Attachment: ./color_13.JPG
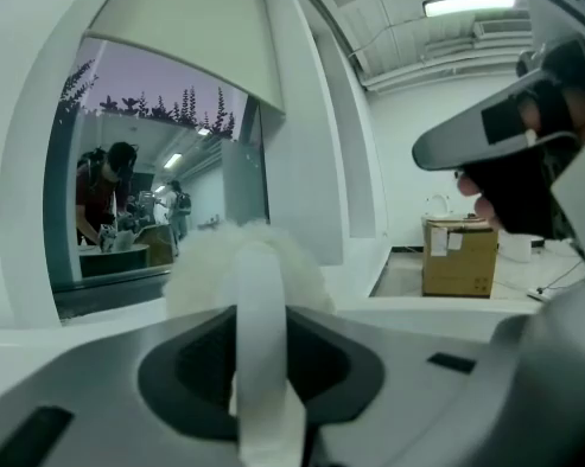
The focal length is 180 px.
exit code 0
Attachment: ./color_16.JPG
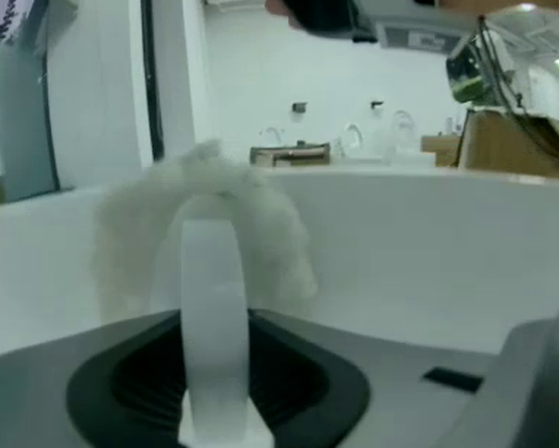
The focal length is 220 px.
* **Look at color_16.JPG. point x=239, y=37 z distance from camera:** 2244 mm
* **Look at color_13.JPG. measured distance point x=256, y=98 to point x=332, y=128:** 334 mm
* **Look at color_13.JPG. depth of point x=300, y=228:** 787 mm
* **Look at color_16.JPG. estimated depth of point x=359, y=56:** 2563 mm
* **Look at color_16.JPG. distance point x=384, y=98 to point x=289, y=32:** 1549 mm
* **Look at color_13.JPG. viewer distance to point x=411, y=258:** 2139 mm
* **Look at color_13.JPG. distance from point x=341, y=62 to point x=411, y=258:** 2337 mm
